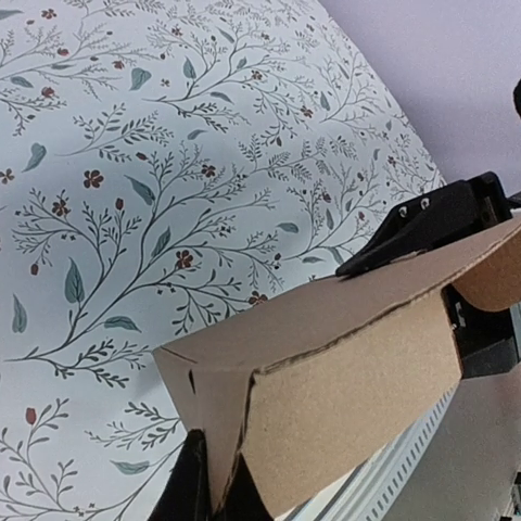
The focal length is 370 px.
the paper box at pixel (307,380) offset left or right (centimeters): 3.0 to the right
